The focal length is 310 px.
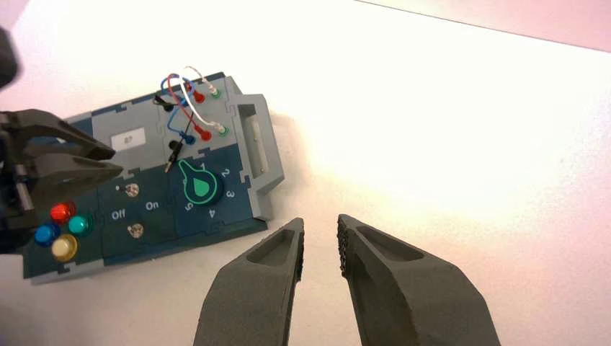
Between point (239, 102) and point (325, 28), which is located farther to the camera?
point (325, 28)

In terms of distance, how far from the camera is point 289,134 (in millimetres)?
485

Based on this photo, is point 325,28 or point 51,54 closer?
point 325,28

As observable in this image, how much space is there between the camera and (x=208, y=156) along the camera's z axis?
15.62 inches

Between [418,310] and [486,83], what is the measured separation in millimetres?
499

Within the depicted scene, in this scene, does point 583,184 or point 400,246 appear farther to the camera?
point 583,184

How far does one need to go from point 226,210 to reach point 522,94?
1.512 feet

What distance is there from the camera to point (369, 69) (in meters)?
0.49

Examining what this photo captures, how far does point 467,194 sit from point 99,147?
458 millimetres

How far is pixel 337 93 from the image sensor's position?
1.611 ft

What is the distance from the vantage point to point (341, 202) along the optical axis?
0.45m

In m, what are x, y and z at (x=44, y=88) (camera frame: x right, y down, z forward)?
(-0.482, -0.154, 0.562)

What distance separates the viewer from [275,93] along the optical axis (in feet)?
1.65

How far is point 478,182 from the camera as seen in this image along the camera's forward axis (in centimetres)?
43.5

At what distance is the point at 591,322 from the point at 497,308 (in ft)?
0.36

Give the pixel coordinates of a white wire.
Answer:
(194, 112)

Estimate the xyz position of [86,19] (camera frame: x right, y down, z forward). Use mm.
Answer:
(-422, -295, 588)

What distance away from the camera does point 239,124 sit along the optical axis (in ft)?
1.31
